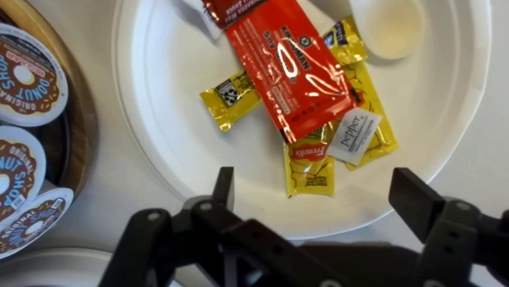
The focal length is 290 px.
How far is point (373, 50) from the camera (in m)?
0.179
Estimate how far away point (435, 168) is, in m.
0.192
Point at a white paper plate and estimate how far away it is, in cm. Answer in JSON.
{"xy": [170, 64], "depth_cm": 18.5}
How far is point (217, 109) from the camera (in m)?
0.186
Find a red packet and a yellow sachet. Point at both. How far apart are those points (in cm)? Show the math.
Red packet: pixel (292, 67), depth ≈ 16.8 cm
Yellow sachet: pixel (382, 146), depth ≈ 20.1 cm
Offset across the image ≈ 8.0 cm
Depth offset = 20.1 − 16.8 = 3.3 cm
Total distance = √(offset across the image² + depth offset²) = √(8.0² + 3.3²) = 8.7 cm
